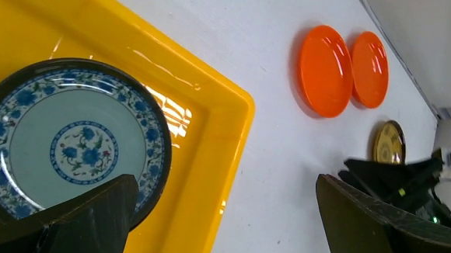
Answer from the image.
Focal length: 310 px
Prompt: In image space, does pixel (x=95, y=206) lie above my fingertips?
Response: No.

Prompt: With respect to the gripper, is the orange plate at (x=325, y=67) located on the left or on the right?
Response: Right.

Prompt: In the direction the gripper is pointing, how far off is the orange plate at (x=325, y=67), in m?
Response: ~0.343 m.

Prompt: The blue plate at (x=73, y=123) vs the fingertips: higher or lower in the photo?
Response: Higher.

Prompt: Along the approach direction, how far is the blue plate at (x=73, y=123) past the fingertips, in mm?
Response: ~89 mm.

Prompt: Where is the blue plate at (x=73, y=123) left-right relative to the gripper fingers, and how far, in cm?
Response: Left 12.7 cm.

